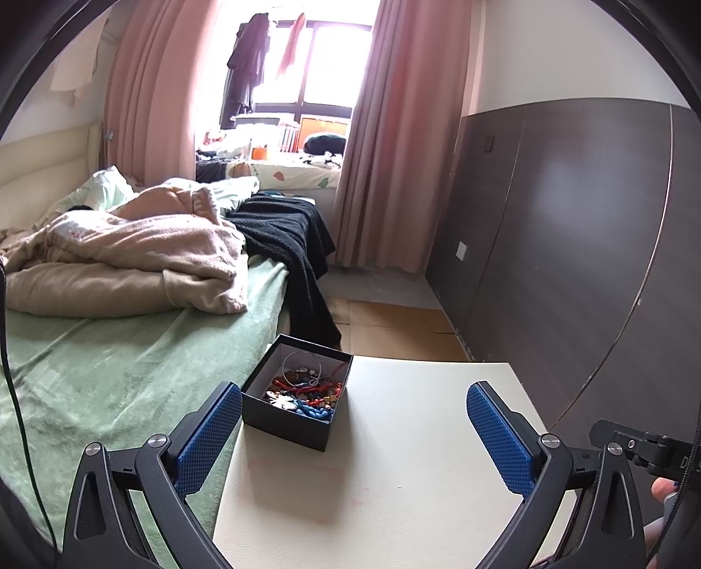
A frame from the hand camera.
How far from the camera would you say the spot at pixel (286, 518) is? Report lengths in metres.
0.191 m
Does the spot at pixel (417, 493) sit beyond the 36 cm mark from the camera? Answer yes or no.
no
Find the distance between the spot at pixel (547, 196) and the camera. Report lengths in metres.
0.706 m
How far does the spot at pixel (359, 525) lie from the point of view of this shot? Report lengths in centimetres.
19.7 cm
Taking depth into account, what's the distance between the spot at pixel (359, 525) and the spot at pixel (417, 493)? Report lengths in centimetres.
7.3 cm
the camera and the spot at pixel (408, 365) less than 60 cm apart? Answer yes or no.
yes
